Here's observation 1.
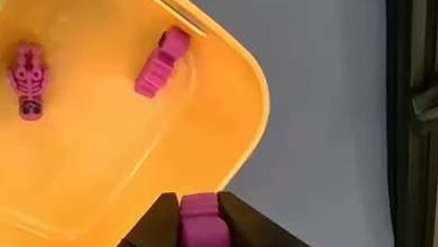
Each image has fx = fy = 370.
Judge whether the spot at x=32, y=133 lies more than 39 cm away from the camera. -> No.
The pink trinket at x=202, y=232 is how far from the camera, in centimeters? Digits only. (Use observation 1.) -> 8.3
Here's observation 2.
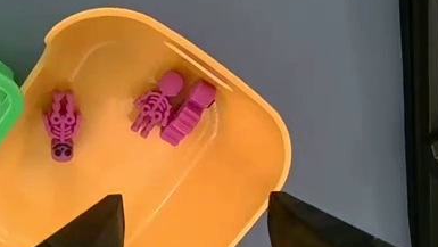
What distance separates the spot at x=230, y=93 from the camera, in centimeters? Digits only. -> 16.3
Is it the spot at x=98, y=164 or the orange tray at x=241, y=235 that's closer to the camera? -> orange tray at x=241, y=235
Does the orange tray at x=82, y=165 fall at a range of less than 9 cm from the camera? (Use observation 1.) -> No.
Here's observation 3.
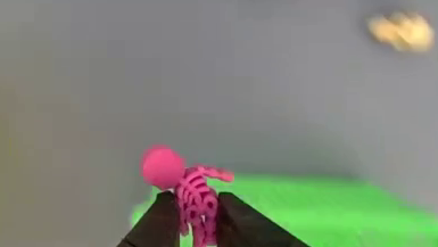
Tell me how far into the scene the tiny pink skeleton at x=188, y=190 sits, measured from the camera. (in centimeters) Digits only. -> 10.4
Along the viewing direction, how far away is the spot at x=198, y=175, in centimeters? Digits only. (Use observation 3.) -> 10.8
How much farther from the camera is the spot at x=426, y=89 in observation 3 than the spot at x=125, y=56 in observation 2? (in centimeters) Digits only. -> 4.4
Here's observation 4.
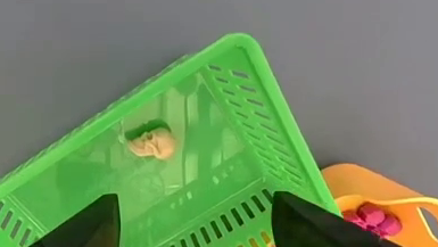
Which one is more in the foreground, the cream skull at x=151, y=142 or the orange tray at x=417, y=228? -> cream skull
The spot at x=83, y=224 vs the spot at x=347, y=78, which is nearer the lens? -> spot at x=83, y=224
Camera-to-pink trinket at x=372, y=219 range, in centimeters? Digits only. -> 24.1
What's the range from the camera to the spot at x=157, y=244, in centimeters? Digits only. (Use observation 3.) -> 7.0
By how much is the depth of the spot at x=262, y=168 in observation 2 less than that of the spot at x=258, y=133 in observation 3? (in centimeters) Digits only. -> 4.8
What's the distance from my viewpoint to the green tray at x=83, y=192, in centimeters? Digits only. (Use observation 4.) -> 19.2
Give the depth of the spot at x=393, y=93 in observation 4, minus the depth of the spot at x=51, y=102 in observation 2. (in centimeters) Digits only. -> 6.2
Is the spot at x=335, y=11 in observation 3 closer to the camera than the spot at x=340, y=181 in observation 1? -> Yes.
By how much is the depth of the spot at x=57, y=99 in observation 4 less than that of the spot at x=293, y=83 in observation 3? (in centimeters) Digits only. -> 2.7
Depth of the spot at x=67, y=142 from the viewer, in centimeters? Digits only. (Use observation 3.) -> 18.8
